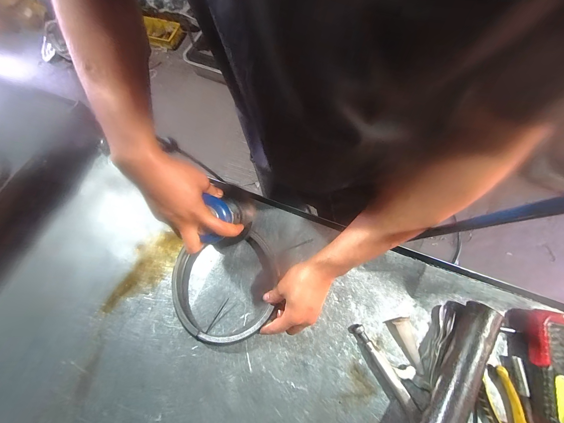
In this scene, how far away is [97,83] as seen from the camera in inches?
10.94

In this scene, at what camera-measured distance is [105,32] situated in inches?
10.95

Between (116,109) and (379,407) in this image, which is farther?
(379,407)

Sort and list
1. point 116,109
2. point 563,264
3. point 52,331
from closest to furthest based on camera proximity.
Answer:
point 116,109 → point 52,331 → point 563,264

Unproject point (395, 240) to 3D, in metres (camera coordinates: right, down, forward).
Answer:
(0.143, 0.036, 0.304)

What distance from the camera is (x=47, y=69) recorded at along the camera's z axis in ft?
5.17

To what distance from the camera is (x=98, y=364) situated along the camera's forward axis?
0.41 meters

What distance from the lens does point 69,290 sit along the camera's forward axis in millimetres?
458

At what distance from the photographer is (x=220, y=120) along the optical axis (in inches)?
59.46

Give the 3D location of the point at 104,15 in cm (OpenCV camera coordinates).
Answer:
(-20.3, -22.4, 27.6)

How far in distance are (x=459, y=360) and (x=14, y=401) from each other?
2.341 feet

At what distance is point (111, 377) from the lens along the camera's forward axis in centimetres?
40.5

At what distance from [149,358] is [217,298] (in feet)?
0.47

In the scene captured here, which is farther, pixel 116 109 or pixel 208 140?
pixel 208 140

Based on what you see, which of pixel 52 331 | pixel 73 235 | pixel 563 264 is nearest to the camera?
pixel 52 331

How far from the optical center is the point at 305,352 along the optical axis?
0.41 metres

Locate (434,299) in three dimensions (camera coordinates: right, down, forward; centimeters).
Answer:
(26.8, 15.5, 42.6)

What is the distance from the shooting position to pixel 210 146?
1450 mm

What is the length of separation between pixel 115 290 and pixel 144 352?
13.0 cm

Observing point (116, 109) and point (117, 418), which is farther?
point (117, 418)

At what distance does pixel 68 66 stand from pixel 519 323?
8.251 ft

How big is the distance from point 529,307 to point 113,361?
0.70 metres

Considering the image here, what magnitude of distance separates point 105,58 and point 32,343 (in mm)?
485
